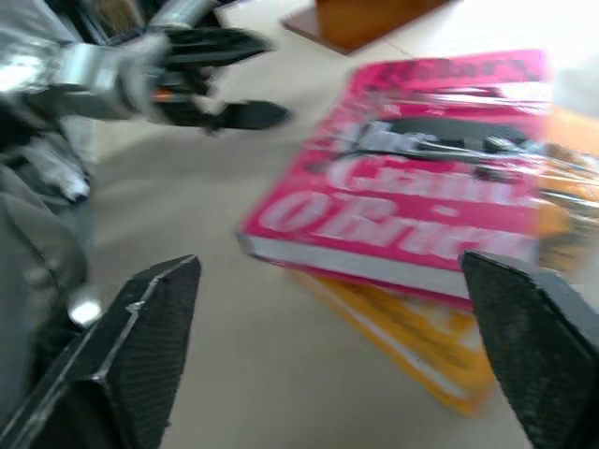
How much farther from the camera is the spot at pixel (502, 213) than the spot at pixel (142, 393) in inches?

4.4 inches

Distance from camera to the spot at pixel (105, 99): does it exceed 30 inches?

no

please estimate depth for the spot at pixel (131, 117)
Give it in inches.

13.0 inches

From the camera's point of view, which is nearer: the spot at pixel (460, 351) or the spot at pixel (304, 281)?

the spot at pixel (460, 351)

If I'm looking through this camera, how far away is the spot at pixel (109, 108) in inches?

12.4 inches

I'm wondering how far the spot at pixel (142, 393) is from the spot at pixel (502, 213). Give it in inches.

6.8 inches

